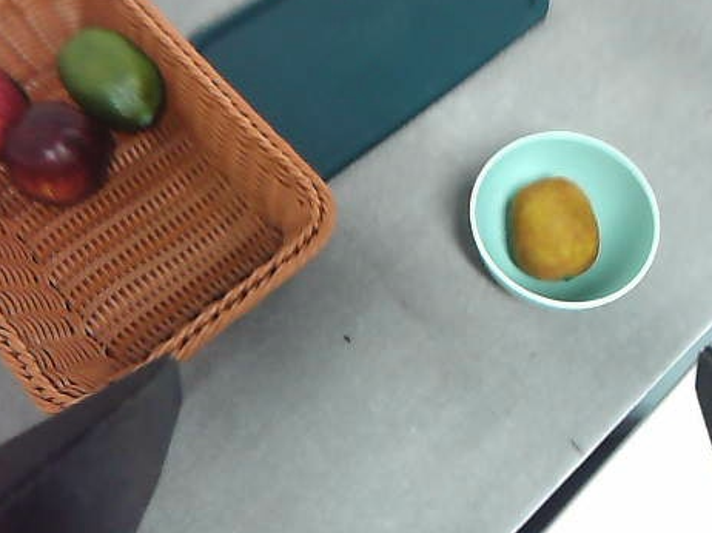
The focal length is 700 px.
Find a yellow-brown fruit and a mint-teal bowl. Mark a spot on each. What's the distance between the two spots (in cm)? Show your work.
Yellow-brown fruit: at (555, 227), depth ≈ 44.5 cm
Mint-teal bowl: at (626, 179), depth ≈ 46.2 cm
Gap in the image plane ≈ 5.8 cm
Depth gap = 46.2 - 44.5 = 1.7 cm
Total distance = sqrt(gap in the image plane^2 + depth gap^2) = sqrt(5.8^2 + 1.7^2) = 6.0 cm
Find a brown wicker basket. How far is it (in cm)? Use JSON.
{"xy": [167, 234], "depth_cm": 46.8}
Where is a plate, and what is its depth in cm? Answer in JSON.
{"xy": [376, 25], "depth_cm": 55.9}
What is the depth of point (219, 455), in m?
0.419
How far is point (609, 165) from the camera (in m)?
0.469
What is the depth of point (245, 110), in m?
0.448
